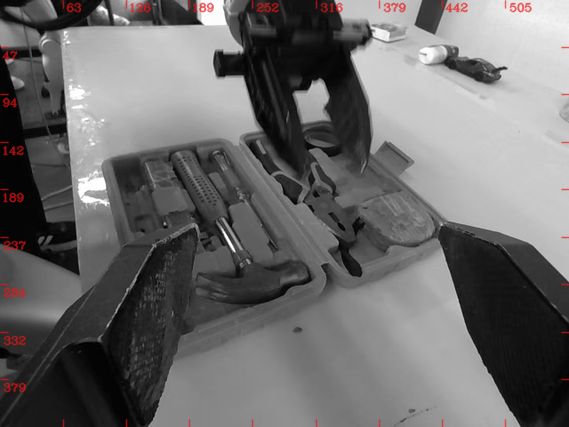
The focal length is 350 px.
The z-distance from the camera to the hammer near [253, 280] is 23.2 cm.
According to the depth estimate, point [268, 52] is 18.9 cm from the camera.
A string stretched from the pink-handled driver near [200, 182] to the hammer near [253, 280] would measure 11.3 cm.
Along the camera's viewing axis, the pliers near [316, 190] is 30.8 cm out.
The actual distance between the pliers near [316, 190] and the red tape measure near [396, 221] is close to 7.3 cm.
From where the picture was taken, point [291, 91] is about 18.7 cm away.
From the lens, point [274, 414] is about 18.5 cm away.
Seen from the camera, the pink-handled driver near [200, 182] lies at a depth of 30.2 cm.
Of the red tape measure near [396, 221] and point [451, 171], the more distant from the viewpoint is point [451, 171].
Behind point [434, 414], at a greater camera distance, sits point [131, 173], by 12.9 cm.
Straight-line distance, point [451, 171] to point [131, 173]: 32.8 cm.
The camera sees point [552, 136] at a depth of 46.6 cm.
